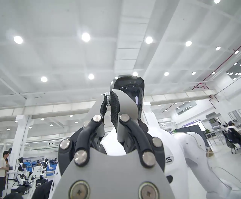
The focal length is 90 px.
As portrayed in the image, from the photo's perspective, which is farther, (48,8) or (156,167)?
(48,8)

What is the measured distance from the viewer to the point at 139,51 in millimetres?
3348

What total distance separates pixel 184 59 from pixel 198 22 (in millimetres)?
1534

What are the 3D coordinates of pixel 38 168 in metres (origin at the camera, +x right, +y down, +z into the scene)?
(-3.562, 3.332, 3.877)

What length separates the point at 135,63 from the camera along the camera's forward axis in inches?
155.63

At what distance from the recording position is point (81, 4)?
6.979 ft

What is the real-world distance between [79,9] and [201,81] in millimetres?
7330

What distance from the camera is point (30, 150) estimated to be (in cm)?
558.4

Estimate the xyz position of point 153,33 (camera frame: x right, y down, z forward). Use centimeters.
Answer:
(131.7, -216.6, 303.5)

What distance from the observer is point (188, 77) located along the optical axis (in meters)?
5.147

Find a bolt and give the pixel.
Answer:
(107, 99)

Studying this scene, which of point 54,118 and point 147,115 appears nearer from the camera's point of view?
point 147,115

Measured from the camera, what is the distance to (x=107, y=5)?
2.218 metres

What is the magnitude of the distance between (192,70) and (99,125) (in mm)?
6461

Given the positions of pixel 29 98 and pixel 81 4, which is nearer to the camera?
pixel 81 4

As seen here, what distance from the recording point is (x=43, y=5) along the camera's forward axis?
6.524 feet

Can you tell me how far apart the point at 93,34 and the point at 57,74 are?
223.6 cm

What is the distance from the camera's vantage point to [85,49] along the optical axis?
3125 millimetres
